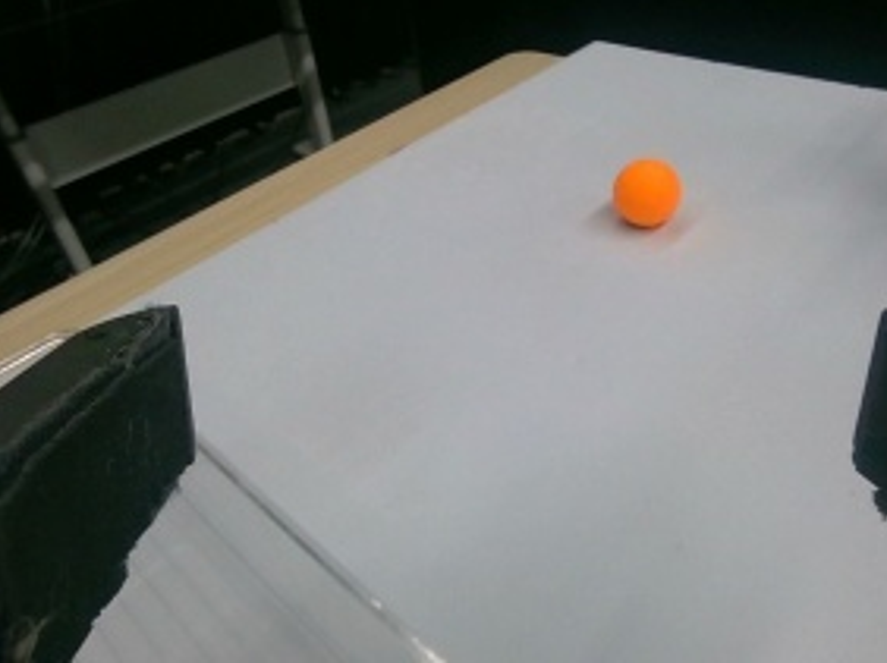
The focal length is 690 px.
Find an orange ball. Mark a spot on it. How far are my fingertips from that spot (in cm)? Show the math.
Where the fingertips would meet: pixel (520, 331), depth ≈ 11.4 cm
Orange ball: pixel (649, 190), depth ≈ 40.1 cm
Ahead = object depth - fingertip depth = 40.1 - 11.4 = 28.7 cm
Right of the fingertips ≈ 10.0 cm
Down from the fingertips ≈ -6.4 cm
Distance = sqrt(ahead^2 + right^2 + down^2) = sqrt(28.7^2 + 10.0^2 + (-6.4)^2) = 31.1 cm
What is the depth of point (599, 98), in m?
0.593
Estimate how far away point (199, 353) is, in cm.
37.9
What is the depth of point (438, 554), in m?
0.263
